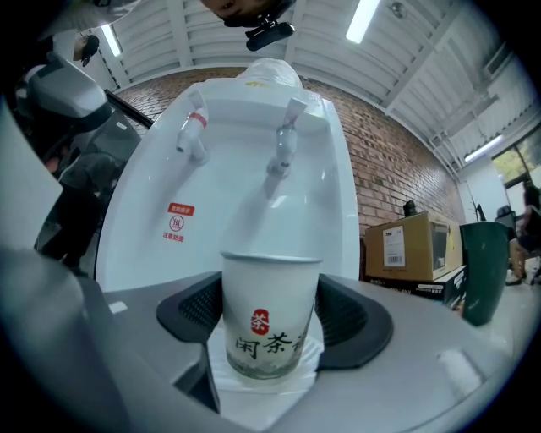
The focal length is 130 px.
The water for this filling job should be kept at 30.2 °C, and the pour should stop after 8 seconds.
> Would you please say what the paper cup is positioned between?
The paper cup is between the two dark pads of the gripper.
> What is the distance between the point at column 293, row 228 and the cup at column 269, row 317, measured point to point? Reply in plain English.
The direct distance between the point at column 293, row 228 and the cup at column 269, row 317 works out to 10 cm.
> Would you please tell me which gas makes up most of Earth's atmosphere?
Nitrogen
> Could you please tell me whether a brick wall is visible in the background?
Yes, it is.
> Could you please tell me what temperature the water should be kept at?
30.2 °C
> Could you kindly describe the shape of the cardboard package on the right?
It is a rectangular box.
> Say whether the point at column 293, row 228 sits closer to the lens than the point at column 363, row 128 does.
Yes
> the cup at column 269, row 317 further from lens than the point at column 250, row 165
No
